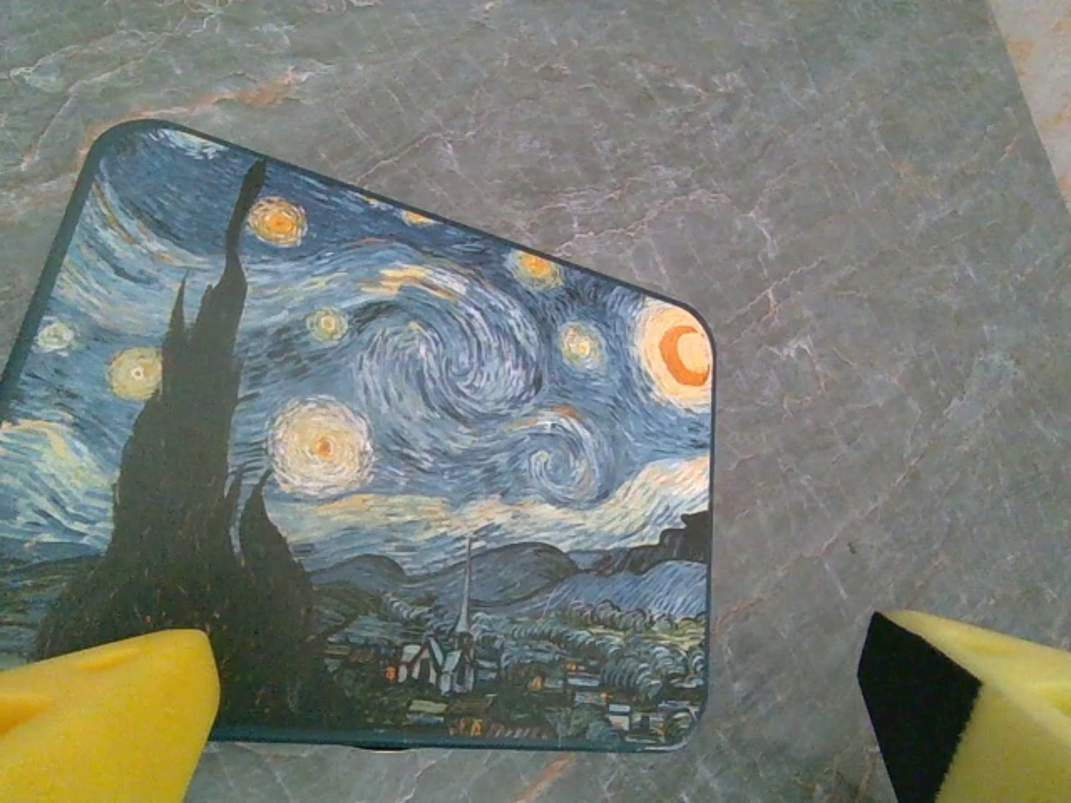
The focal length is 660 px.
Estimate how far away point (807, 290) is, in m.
0.35
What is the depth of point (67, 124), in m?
0.21
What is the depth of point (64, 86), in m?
0.21
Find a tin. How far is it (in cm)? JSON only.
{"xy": [419, 419], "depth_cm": 16.0}
